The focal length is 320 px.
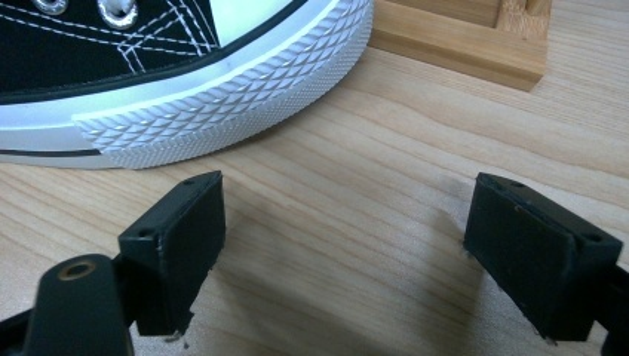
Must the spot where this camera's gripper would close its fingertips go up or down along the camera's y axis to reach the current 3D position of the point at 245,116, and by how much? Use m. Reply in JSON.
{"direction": "up", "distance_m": 0.028}

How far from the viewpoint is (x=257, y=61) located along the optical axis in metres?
0.090

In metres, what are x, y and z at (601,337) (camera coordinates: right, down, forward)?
(0.076, 0.042, 0.085)

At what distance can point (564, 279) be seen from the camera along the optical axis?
0.207ft

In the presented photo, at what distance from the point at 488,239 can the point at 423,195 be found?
31 millimetres

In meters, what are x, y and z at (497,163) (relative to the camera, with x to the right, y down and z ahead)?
(0.068, -0.006, 0.118)

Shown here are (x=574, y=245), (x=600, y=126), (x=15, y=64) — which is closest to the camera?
(x=574, y=245)

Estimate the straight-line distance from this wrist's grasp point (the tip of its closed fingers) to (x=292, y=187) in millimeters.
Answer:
17

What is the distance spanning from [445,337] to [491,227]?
0.035 meters

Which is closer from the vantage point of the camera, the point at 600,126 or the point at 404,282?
the point at 404,282

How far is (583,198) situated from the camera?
112 mm

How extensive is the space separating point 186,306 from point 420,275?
68mm

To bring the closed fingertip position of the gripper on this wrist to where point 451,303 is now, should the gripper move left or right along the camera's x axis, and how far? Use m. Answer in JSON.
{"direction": "right", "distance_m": 0.032}

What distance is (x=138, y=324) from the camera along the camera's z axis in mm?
62

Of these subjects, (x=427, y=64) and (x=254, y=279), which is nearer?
(x=254, y=279)

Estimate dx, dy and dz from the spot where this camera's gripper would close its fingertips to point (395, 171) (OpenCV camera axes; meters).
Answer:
(0.021, -0.011, 0.004)

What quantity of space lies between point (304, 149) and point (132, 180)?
0.062 m

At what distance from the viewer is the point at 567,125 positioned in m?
0.127

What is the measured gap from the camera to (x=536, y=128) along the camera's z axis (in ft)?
0.413

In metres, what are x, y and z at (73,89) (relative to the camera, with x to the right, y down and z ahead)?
(-0.065, -0.024, 0.087)

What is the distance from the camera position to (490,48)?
130mm

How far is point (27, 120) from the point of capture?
90 millimetres

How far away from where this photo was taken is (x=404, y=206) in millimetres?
110

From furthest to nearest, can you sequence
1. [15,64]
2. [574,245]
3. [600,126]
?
[600,126] → [15,64] → [574,245]

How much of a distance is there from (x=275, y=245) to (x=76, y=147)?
0.225 ft

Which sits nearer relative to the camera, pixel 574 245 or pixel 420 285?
pixel 574 245
